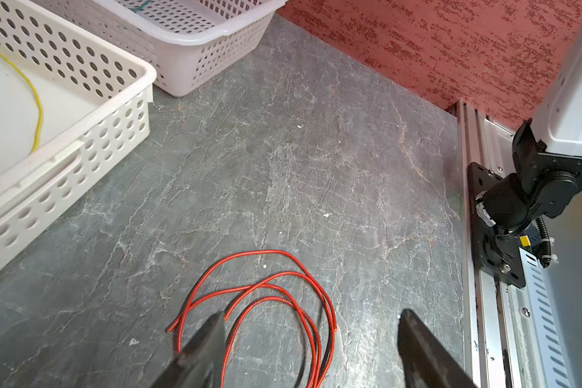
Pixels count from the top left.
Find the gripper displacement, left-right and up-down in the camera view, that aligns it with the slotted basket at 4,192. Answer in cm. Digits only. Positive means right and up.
[-18.3, +0.3]
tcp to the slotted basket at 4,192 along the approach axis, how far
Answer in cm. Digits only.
7.7
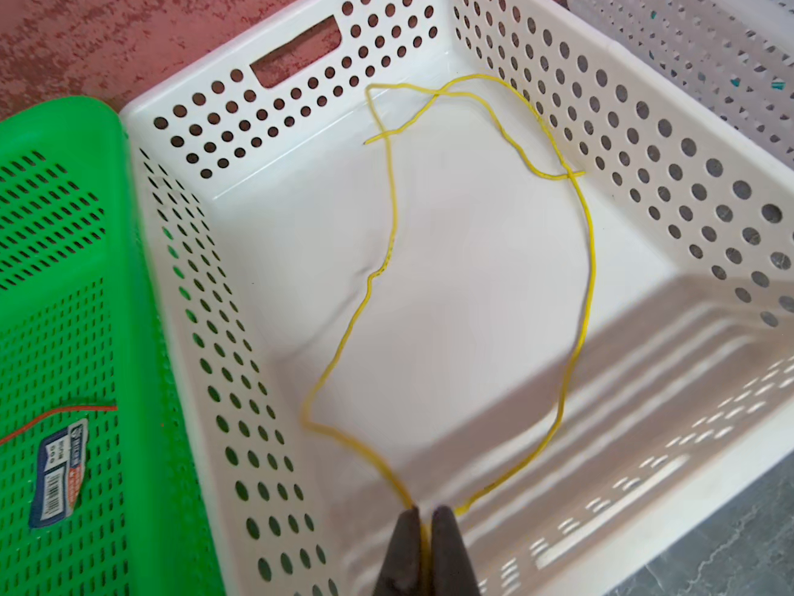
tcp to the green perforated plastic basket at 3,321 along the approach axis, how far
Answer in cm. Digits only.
21.5
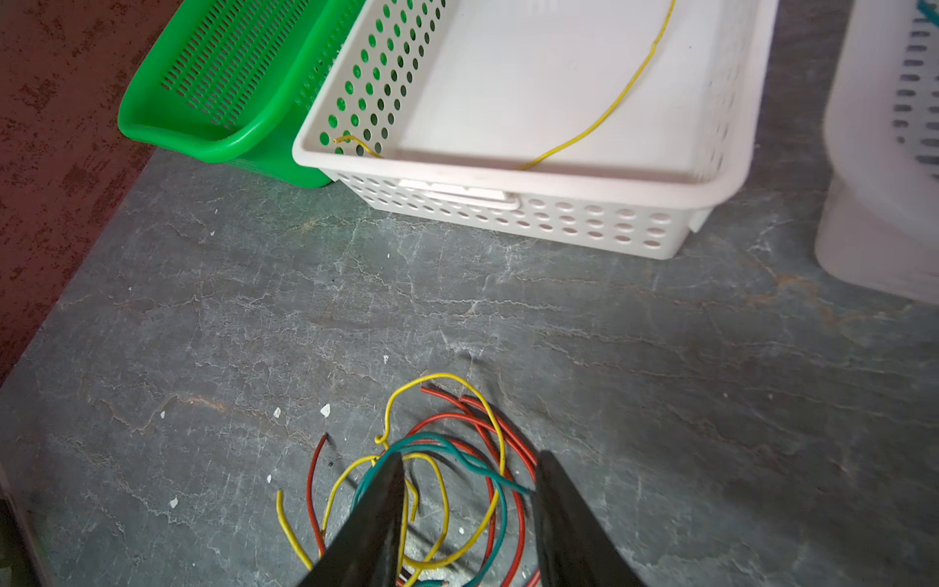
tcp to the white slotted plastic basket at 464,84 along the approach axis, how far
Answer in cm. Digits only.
28.5
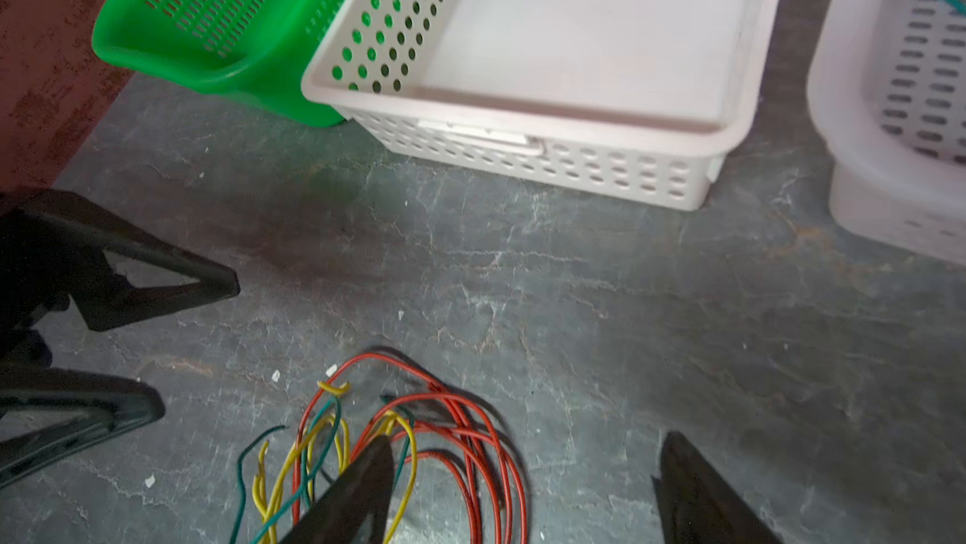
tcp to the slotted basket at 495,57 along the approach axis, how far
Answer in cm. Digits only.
27.6
